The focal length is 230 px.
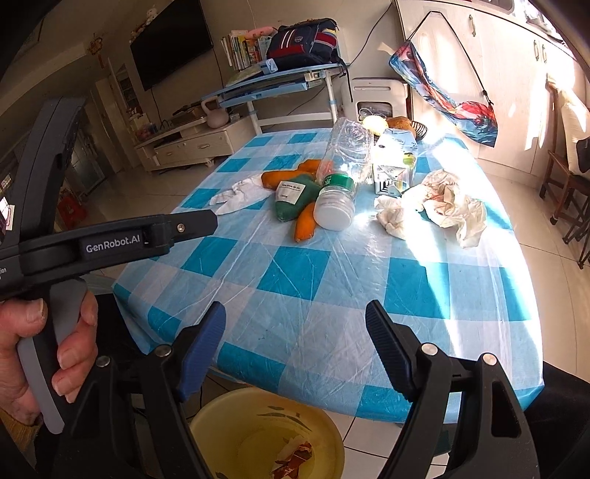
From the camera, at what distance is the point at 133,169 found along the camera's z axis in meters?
2.854

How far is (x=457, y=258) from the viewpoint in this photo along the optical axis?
0.538 feet

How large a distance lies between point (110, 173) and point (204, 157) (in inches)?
138.94

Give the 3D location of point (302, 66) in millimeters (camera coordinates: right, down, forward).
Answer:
(32, -826, 795)

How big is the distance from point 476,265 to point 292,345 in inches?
6.72

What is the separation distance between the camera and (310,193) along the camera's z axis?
0.255 meters

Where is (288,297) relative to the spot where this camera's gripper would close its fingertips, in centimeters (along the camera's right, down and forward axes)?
(-0.7, 0.5, 5.4)

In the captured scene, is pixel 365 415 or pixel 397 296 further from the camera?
pixel 397 296

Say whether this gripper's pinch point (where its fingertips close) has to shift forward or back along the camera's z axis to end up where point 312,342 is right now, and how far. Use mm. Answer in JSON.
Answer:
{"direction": "forward", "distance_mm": 21}

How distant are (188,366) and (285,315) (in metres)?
0.110

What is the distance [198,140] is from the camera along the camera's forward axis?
149.8 cm

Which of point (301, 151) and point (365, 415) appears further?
point (301, 151)

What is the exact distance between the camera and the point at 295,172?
29.1 centimetres

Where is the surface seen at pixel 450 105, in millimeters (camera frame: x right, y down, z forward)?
(732, -667, 722)

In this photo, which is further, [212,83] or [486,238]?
[212,83]

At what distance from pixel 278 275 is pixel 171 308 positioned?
11.6 cm

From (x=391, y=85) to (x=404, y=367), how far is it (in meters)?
1.239

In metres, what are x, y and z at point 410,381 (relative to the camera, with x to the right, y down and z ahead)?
(0.039, 0.046, 0.060)

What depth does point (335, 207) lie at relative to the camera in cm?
20.3

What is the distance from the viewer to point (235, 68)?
111.8cm

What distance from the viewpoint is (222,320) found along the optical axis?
0.102 m

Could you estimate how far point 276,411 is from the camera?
0.330 meters

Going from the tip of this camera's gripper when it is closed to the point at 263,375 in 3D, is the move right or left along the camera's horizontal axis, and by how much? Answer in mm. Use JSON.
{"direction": "left", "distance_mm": 24}

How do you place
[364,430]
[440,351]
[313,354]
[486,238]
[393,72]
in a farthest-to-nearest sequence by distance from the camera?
[393,72] > [364,430] > [486,238] > [313,354] > [440,351]

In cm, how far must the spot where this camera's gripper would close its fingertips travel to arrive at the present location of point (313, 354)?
4.1

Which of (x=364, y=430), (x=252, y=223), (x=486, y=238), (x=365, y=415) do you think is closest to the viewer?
(x=365, y=415)

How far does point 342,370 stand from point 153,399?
0.382 ft
